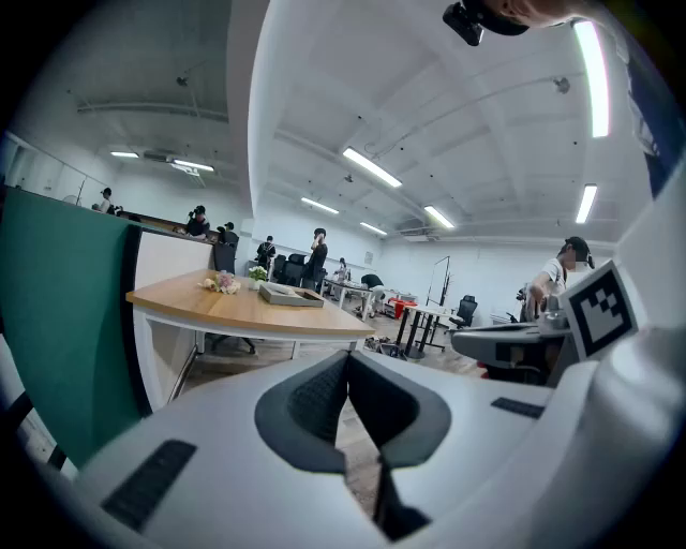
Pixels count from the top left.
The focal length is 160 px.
Query: Tell me the distance between the camera and the box @ [291, 295]. Give it in m. Answer in JSON.
Result: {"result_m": 0.84}
